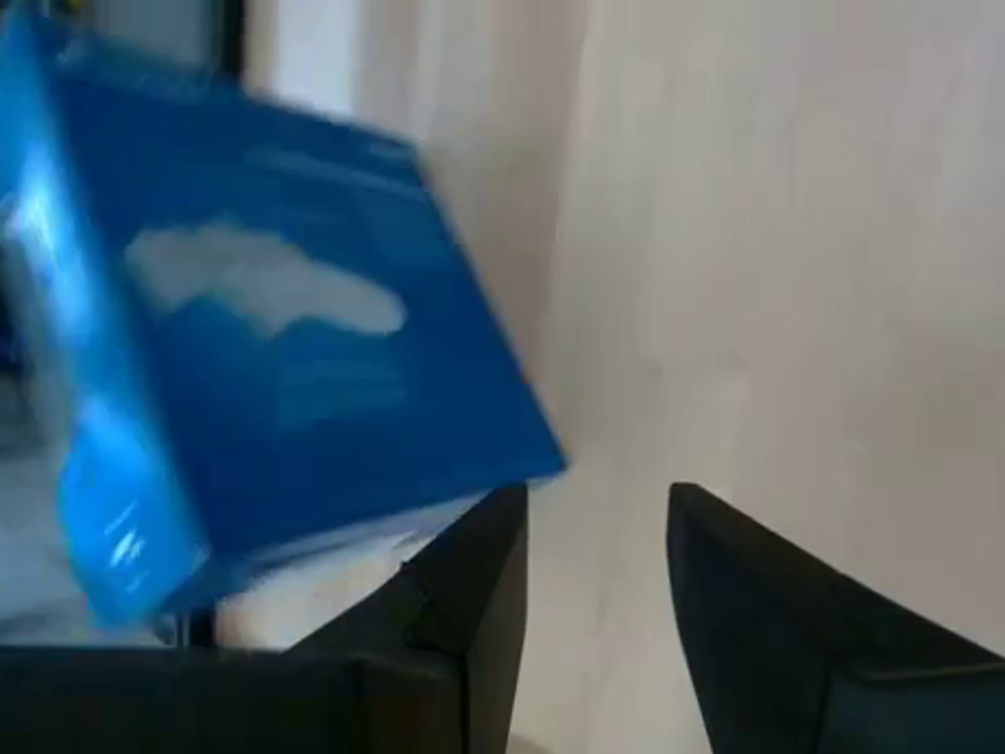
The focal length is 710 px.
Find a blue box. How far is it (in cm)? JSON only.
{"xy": [240, 373], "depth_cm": 21.5}
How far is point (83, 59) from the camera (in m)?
0.236
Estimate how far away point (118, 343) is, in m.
0.193
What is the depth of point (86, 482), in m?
0.203
